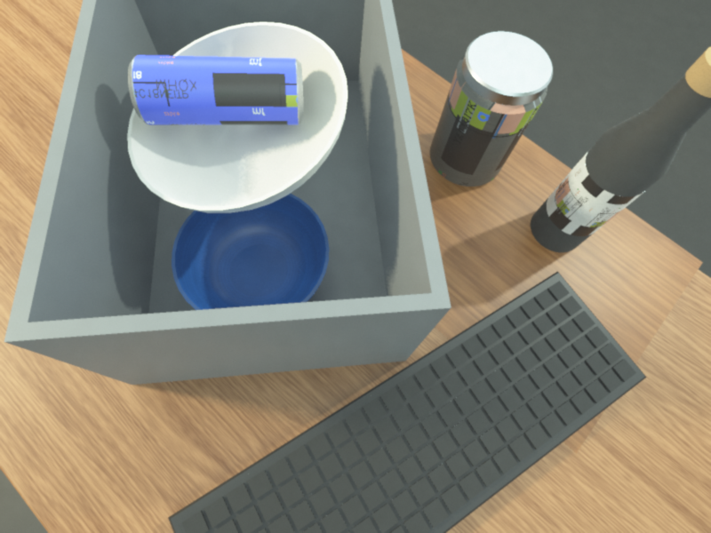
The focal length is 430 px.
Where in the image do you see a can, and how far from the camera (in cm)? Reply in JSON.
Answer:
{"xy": [216, 90], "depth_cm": 33.4}

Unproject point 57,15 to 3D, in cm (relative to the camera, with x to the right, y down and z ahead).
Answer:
(-40.7, -34.3, 58.1)

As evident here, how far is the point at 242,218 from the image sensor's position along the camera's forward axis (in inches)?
17.67

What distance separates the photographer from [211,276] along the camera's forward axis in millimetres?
430

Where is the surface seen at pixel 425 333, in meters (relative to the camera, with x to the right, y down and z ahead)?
(0.053, 0.051, 0.321)

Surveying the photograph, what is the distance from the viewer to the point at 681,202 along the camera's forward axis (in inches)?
54.13

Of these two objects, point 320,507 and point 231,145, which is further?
point 231,145

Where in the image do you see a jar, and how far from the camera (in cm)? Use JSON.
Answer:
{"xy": [489, 107], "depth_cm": 39.2}

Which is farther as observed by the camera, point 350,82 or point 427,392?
point 350,82

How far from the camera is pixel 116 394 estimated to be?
1.287 ft

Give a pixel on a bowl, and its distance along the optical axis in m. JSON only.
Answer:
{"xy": [245, 150], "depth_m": 0.388}

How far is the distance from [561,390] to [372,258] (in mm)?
224

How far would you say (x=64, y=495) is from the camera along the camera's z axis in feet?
1.176

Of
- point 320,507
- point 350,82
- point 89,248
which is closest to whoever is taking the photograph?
point 89,248

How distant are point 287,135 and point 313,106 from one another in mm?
35

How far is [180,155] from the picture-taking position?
38.3cm

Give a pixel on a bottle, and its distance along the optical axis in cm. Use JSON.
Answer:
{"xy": [623, 163], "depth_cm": 34.9}

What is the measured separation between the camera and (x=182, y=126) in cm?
39.3

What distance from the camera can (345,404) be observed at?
40.1 centimetres

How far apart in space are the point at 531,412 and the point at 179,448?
12.63 inches

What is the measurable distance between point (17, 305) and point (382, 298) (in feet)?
0.708
